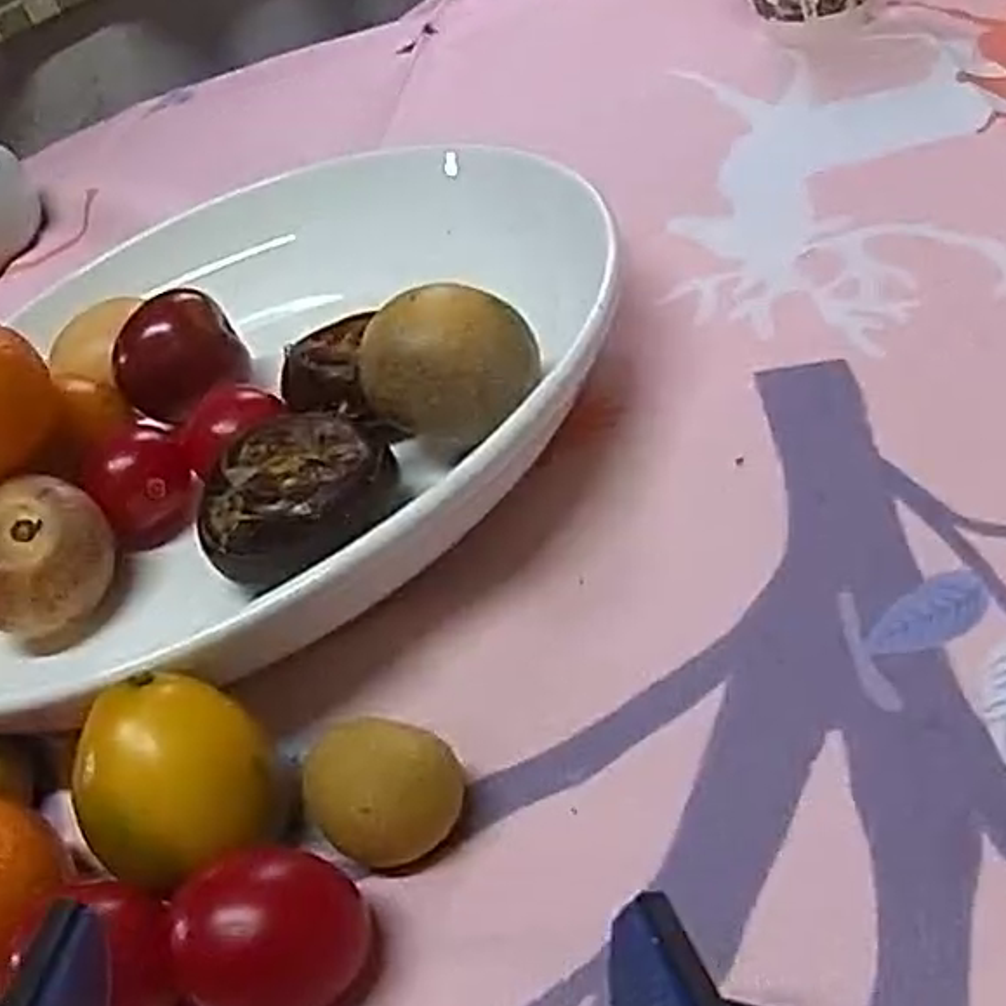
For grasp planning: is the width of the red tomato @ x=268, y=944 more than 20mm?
Yes.
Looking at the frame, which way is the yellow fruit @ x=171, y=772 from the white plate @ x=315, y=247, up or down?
Down.
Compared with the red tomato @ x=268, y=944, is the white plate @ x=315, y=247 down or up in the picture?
Up.
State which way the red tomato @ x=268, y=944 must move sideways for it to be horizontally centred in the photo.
Right.
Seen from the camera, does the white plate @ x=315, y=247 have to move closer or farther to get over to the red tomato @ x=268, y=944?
Closer.
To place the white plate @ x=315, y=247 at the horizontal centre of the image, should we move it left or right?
Right.
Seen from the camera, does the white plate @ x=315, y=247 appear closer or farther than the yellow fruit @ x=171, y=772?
Farther.
